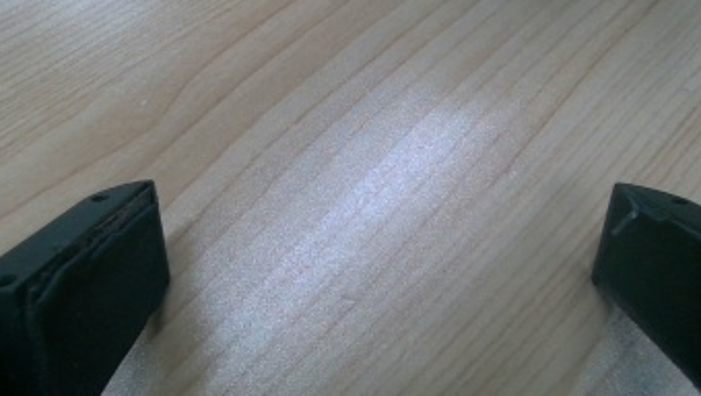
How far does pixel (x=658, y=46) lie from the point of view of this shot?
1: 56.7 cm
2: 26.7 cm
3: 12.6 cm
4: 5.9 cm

3

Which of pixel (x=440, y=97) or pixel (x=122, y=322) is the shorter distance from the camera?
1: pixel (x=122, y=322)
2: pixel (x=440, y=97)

1

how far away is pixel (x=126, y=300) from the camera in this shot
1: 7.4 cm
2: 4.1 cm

1

